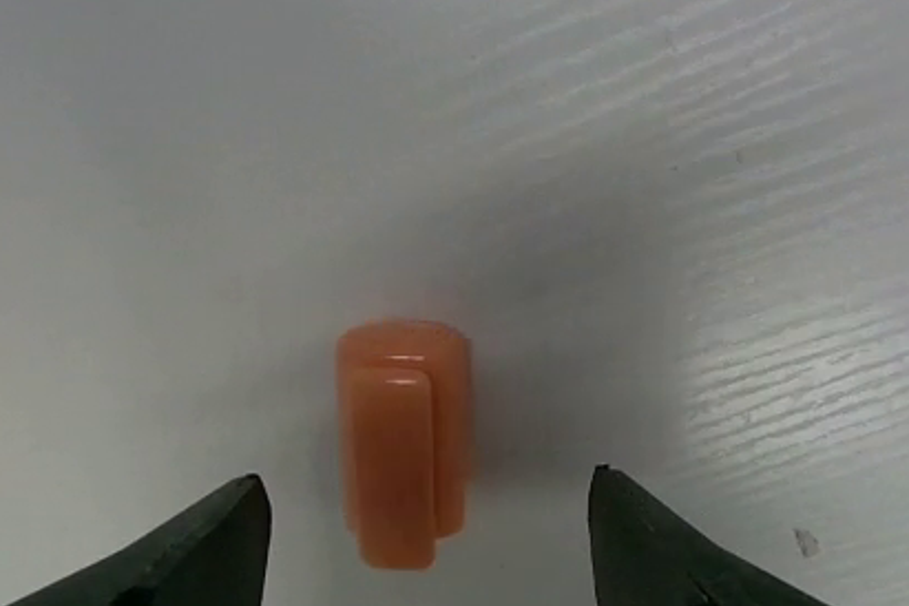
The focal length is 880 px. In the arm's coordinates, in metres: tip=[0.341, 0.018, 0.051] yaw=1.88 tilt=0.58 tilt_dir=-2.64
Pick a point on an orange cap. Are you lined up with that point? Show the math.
Orange cap: at (405, 441)
Going straight down, the gripper lands at: (438, 463)
Error right in the image: about -0.006 m
Error up in the image: about 0.004 m
Image right, in the arm's axes = (cos(yaw), sin(yaw)) = (cos(1.88), sin(1.88)) = (-0.304, 0.953)
Image up, in the arm's axes = (-sin(yaw), cos(yaw)) = (-0.953, -0.304)
Move = error right * image right + error up * image up = -0.006 * (-0.304, 0.953) + 0.004 * (-0.953, -0.304) = (-0.002, -0.007) m
New position = tip + move = (0.341, 0.018) + (-0.002, -0.007) = (0.339, 0.011) m
Length of the move = sqrt((-0.002)^2 + (-0.007)^2) = 0.007 m
Lined up (within 0.02 m)? 0.007 < 0.02, so yes
